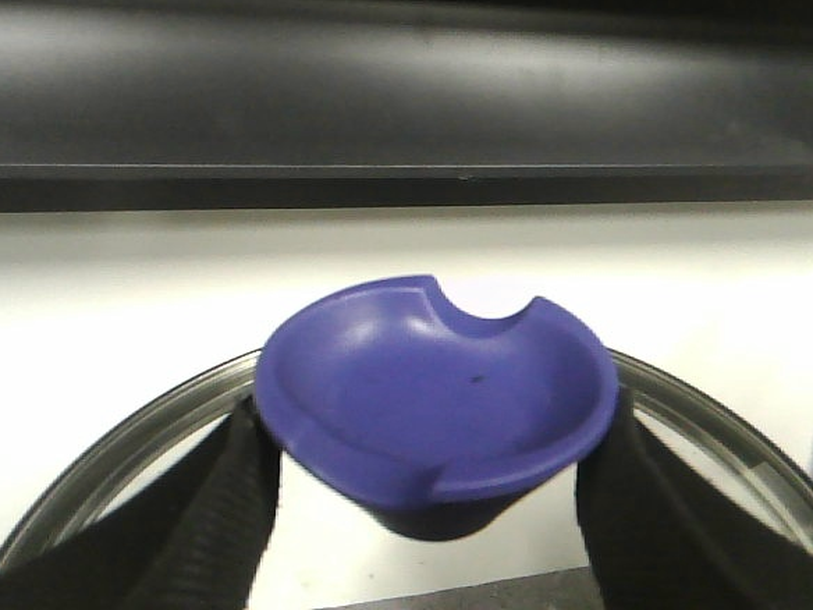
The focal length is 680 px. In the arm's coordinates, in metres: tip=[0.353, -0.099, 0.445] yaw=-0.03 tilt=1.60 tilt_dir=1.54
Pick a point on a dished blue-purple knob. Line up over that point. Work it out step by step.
Dished blue-purple knob: pixel (435, 408)
Going straight down, the gripper lands at: (432, 443)
Error right in the picture ≈ 0.001 m
Error up in the picture ≈ 0.005 m
Picture right, in the arm's axes = (cos(yaw), sin(yaw)) = (cos(-0.03), sin(-0.03)) = (1.000, -0.030)
Picture up, in the arm's axes = (-sin(yaw), cos(yaw)) = (0.030, 1.000)
Move = error right · picture right + error up · picture up = 0.001 · (1.000, -0.030) + 0.005 · (0.030, 1.000) = (0.001, 0.005) m
Target = tip + move = (0.353, -0.099) + (0.001, 0.005) = (0.354, -0.094) m
Distance to move = √(0.001² + 0.005²) = 0.005 m
Already lined up (within 0.02 m)? 0.005 < 0.02, so yes
